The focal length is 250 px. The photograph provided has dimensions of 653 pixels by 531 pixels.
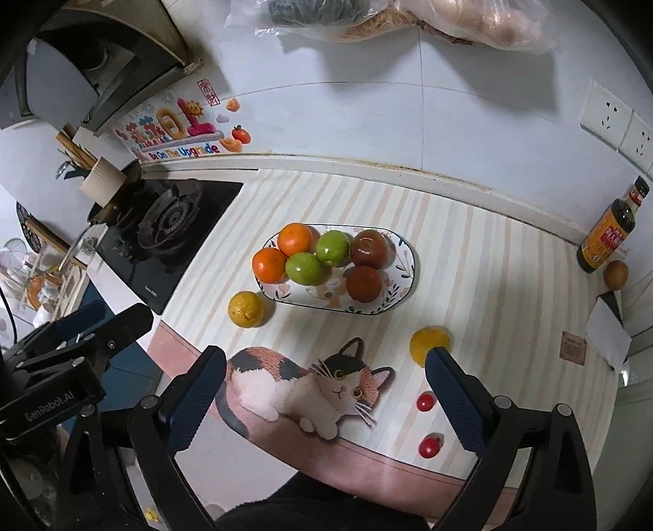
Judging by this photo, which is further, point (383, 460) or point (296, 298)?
point (296, 298)

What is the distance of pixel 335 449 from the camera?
0.31 metres

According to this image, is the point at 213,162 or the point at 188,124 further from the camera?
the point at 213,162

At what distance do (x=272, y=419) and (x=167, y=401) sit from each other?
1.095ft

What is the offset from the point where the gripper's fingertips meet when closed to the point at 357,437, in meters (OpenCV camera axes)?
(0.047, 0.194, 0.181)

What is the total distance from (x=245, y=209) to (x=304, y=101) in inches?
11.35

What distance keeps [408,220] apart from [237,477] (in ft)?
4.49

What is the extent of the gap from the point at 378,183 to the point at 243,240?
0.32 metres

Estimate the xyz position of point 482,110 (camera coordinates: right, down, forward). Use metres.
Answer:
(0.240, -0.254, 0.265)

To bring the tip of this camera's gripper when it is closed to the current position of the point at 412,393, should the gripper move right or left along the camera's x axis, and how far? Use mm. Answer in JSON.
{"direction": "right", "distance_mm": 125}

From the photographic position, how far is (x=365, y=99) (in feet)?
1.14

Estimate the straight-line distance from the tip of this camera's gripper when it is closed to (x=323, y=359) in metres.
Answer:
0.26

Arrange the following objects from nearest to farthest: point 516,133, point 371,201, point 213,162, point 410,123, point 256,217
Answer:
point 516,133
point 410,123
point 371,201
point 256,217
point 213,162

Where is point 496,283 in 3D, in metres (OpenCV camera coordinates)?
(0.292, 0.010, 0.357)

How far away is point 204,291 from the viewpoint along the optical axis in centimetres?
49.2

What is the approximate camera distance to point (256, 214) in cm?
55.3

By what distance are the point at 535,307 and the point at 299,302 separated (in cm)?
40.9

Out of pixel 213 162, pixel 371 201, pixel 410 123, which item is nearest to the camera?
pixel 410 123

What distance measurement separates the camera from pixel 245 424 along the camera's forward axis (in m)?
0.35

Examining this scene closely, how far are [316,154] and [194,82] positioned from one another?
362mm

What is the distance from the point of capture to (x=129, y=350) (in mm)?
1032

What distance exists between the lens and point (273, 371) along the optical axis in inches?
15.15

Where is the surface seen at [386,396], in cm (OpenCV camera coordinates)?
(8.9, 17.2, 32.9)

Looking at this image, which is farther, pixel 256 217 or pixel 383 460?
pixel 256 217

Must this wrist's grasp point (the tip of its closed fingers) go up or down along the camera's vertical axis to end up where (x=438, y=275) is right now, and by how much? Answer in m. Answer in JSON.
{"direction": "up", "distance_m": 0.041}

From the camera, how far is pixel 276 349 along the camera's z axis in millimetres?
401

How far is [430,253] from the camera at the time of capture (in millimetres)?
411
